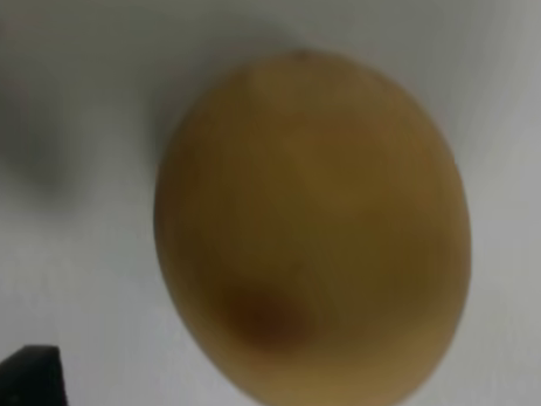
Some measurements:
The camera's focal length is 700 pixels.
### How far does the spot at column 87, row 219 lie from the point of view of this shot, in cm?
The camera is 18.2 centimeters from the spot at column 87, row 219.

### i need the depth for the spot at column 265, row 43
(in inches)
It's about 7.0 inches away.

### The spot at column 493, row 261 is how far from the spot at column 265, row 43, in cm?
Straight line: 8.7 centimeters.

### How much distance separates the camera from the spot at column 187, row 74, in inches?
Roughly 7.0 inches.

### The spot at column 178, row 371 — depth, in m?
0.193 meters.

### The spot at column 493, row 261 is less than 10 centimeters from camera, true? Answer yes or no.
No

